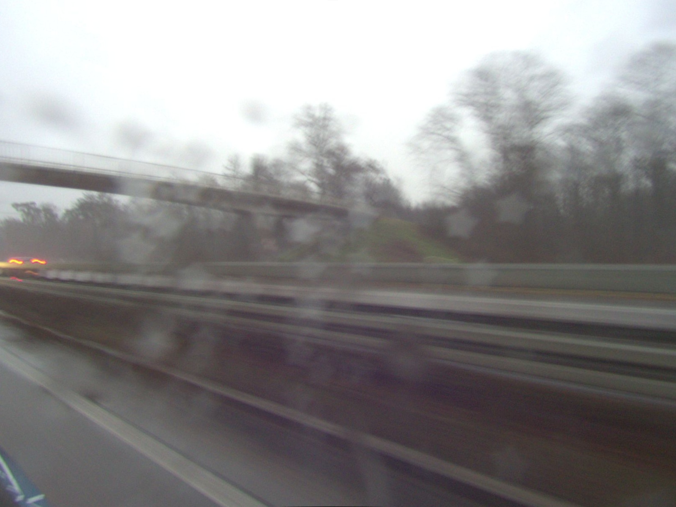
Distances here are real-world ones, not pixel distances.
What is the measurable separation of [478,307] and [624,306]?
119 cm

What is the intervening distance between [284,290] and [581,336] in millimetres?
3285

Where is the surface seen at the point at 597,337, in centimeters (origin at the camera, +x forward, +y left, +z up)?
(334, -205, -64)

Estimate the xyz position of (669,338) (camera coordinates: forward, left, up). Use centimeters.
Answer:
(312, -245, -61)

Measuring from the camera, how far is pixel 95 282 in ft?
35.7

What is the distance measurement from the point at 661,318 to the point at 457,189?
45.7 m

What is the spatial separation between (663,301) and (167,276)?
22.4 ft

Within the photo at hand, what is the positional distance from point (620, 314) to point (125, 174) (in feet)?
92.5

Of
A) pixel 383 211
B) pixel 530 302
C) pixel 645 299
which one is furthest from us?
pixel 383 211

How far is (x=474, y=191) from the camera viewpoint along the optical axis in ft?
155

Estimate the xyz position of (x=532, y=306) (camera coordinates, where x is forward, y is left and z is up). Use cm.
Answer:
(351, -161, -42)

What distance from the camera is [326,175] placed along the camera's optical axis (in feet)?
211

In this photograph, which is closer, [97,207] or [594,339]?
[594,339]

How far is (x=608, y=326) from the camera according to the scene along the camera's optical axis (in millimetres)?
3202

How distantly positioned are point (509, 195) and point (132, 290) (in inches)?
1546

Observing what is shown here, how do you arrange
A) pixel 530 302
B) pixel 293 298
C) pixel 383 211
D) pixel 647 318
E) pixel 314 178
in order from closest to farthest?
1. pixel 647 318
2. pixel 530 302
3. pixel 293 298
4. pixel 383 211
5. pixel 314 178

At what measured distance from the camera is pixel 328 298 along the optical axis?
5403 mm

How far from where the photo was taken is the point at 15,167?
62.7 ft

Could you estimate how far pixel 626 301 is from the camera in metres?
2.98

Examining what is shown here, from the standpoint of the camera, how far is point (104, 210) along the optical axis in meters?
4.33

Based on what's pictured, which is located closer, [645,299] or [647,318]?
[645,299]

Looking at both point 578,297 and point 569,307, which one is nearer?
point 578,297

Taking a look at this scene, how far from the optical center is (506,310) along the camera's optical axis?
3.88 m
